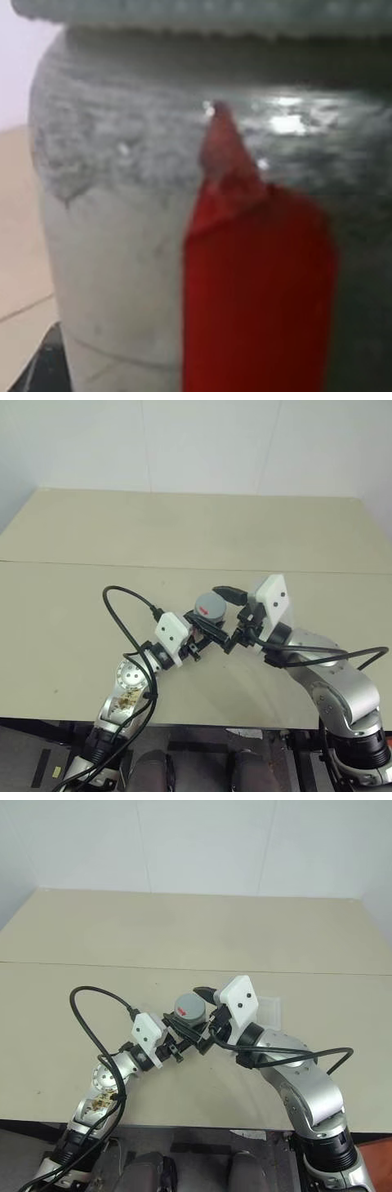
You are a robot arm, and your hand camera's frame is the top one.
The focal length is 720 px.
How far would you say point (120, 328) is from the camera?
0.06 meters

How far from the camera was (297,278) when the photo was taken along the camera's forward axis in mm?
57

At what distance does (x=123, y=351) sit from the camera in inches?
2.24

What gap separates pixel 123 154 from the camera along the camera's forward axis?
0.06 metres

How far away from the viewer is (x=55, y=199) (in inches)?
2.40

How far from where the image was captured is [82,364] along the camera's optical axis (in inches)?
2.29

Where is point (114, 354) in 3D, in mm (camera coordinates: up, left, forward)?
(-13, 7, 57)

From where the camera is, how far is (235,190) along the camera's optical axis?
0.186ft

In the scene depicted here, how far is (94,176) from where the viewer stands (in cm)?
6.0

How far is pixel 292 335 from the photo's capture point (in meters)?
0.06
